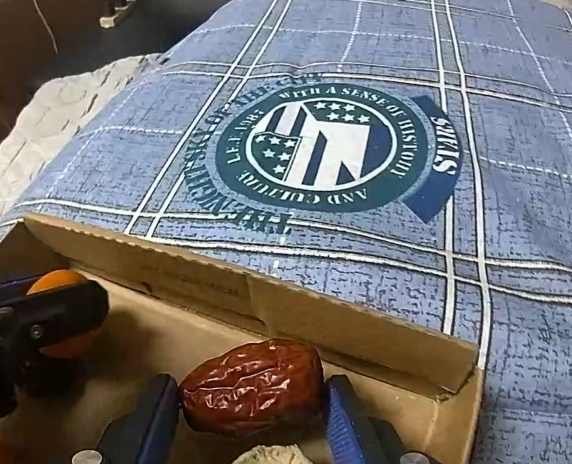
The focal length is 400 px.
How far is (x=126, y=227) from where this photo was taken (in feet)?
0.64

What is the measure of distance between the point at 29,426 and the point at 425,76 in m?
0.30

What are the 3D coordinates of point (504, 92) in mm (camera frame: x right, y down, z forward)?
(143, -94, 225)

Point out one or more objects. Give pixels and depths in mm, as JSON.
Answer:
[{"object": "wrinkled red date", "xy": [252, 387], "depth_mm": 105}]

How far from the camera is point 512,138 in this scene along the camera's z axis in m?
0.20

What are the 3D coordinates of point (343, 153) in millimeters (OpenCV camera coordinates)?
(30, -41, 206)

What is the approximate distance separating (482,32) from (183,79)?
0.823 feet

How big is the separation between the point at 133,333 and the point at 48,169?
0.16 m

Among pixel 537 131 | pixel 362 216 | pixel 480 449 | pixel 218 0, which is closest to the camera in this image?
pixel 480 449

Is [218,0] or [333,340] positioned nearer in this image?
[333,340]

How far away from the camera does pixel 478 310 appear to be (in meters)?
0.14

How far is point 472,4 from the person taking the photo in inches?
12.72

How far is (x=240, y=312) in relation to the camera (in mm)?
135

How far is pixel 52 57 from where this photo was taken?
42.74 inches

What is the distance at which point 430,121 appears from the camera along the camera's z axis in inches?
8.35

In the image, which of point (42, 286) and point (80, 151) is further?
point (80, 151)

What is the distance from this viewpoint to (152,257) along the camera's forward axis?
0.13m

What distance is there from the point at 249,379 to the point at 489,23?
0.36 m
